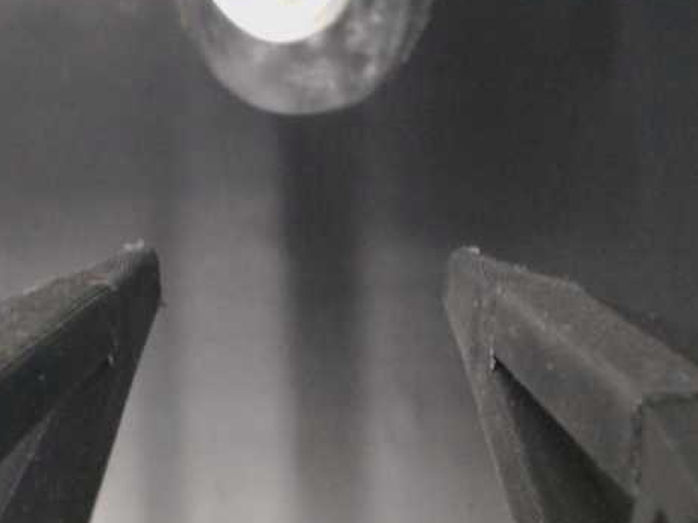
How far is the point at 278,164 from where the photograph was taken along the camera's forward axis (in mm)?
416

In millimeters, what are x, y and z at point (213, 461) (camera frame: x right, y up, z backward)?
(-60, -88, -433)

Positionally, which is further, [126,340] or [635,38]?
[635,38]

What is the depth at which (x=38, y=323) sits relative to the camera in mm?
110

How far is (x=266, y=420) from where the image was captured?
430mm

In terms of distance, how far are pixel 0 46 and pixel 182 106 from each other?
83mm

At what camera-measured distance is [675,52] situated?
1.334 ft

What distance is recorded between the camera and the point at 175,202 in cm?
41.9

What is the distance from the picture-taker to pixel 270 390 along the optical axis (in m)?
0.429

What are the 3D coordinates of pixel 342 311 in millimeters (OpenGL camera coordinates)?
(-3, -21, -424)

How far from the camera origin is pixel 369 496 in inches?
17.07

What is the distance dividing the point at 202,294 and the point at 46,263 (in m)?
0.070

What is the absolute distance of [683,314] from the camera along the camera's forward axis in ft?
1.377

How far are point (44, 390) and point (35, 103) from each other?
1.106 feet

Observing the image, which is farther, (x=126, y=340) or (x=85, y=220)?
(x=85, y=220)

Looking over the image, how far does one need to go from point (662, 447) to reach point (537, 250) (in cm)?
34.1

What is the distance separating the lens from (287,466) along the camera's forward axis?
17.03 inches

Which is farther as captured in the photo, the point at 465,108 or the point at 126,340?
the point at 465,108

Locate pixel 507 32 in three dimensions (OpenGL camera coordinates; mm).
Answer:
(65, 94, -407)

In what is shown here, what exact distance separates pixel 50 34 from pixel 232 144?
0.091 m

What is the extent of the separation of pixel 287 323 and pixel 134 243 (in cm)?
7.5
